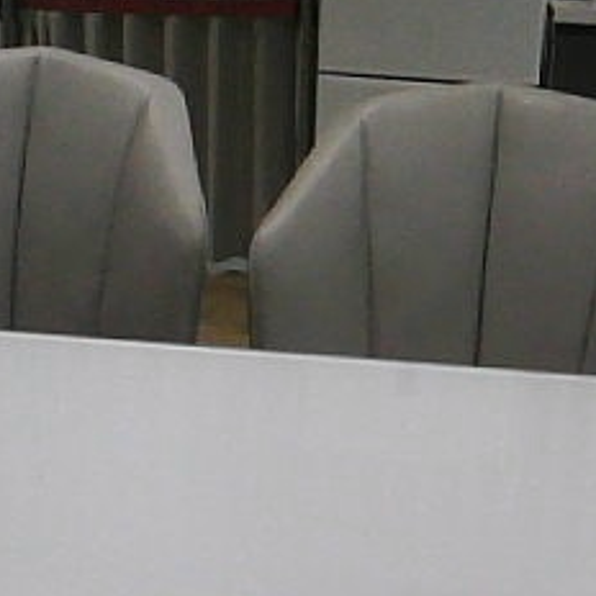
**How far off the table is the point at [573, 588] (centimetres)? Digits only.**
0.0

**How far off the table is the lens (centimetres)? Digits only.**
28.5

